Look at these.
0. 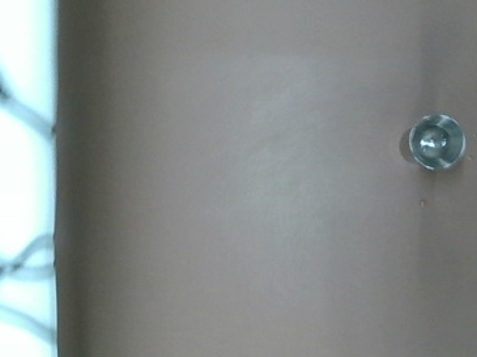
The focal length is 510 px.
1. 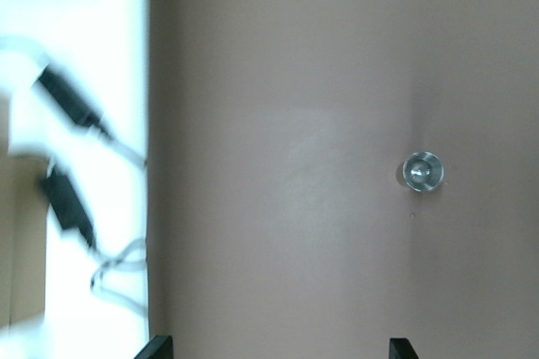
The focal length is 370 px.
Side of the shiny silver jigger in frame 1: right.
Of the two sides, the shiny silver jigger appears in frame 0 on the right.
